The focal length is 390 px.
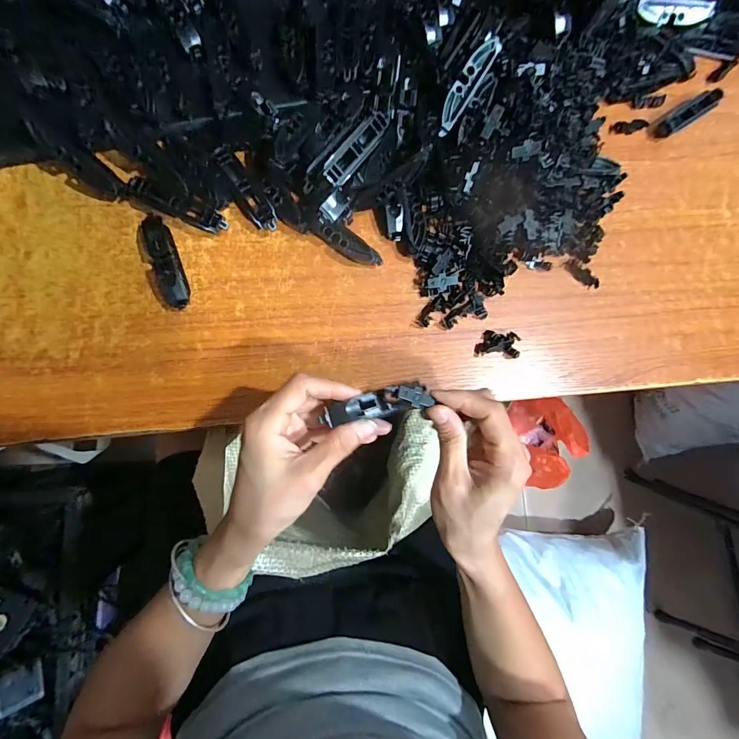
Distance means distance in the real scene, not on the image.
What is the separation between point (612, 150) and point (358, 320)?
12.34 inches

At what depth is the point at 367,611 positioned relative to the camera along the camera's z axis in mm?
389

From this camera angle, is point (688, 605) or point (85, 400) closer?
point (85, 400)

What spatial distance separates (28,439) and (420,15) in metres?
0.477

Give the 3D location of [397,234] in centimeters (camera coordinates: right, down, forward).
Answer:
(2.5, -11.9, 33.9)

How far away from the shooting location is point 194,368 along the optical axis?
1.028 ft

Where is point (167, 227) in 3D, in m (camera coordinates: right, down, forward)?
(-0.169, -0.119, 0.320)

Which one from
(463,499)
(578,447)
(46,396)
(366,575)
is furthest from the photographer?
(578,447)

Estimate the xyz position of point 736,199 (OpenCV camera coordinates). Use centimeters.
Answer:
(37.8, -17.6, 39.8)

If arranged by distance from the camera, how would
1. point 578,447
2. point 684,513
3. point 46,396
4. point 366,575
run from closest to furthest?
point 46,396, point 366,575, point 578,447, point 684,513

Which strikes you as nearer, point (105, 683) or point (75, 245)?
point (105, 683)

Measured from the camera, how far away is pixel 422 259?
0.344 metres

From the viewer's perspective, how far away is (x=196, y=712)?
0.331m

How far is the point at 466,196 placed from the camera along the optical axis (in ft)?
1.058

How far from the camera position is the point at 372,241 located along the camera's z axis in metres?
0.345

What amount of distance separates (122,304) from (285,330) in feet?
0.433

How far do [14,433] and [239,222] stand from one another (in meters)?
0.238

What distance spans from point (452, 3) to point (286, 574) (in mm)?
544

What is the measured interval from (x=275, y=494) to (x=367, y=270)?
0.204 m

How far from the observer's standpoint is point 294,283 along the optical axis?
0.333 metres

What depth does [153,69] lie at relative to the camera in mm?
298

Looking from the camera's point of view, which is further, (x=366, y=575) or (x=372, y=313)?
(x=366, y=575)

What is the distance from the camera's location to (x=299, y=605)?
0.378m
